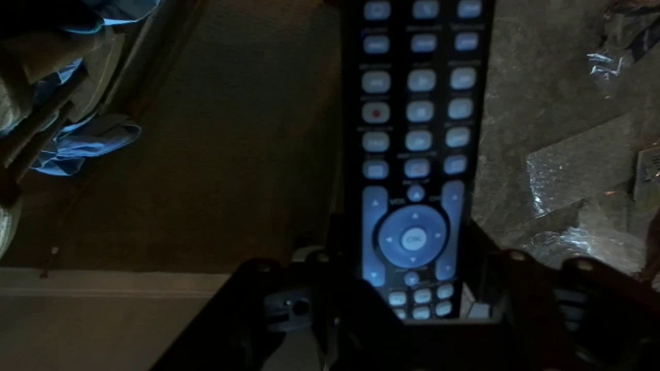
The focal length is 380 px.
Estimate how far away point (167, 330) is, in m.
0.871
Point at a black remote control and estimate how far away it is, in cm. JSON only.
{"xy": [415, 43], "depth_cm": 11.7}
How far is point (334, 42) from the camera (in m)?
0.878
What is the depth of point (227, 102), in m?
0.892
